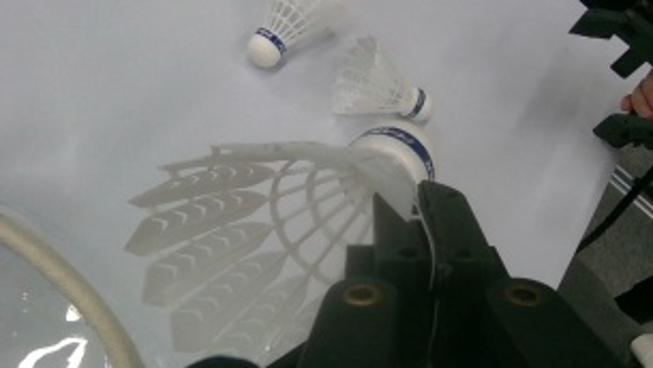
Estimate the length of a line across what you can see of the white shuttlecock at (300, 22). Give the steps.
Actual size ≈ 4.3 cm
Opposite edges: (267, 7), (319, 31)
Apparent size = √((319 − 267)² + (31 − 7)²) = 57 px
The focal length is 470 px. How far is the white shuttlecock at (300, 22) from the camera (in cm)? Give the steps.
Distance from the camera = focal length × actual size / apparent size = 470 × 4.3 / 57 = 35.5 cm
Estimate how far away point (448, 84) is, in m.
0.42
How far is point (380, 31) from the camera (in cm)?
41.7
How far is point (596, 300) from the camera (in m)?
0.54
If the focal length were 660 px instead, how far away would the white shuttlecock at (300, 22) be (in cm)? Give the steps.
Distance from the camera = focal length × actual size / apparent size = 660 × 4.3 / 57 = 49.8 cm
